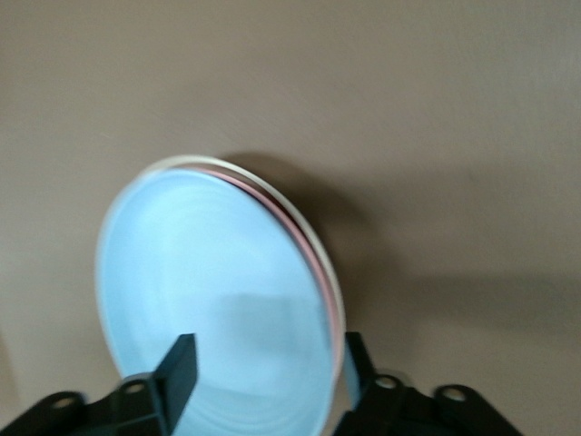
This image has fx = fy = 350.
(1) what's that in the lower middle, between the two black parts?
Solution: Stack of round, plate-like discs
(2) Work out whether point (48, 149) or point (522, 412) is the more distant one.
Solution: Point (48, 149).
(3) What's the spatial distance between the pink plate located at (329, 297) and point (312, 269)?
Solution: 0.018 m.
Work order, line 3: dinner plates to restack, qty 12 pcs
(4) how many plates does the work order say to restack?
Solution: The work order says 12 pcs.
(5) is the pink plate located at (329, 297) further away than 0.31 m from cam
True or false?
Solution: False.
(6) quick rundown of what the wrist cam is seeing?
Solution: A stack of round, plate-like discs, light blue in front with pink and off-white edges behind, against a plain beige-brown surface. Two black gripper fingers come in from the bottom, and shadows fall to the right. The image is blurry.
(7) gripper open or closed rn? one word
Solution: Open
